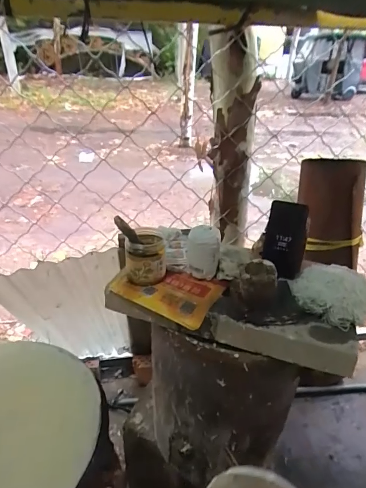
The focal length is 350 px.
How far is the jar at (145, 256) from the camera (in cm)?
73.4
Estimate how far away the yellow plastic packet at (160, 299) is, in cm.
72.4
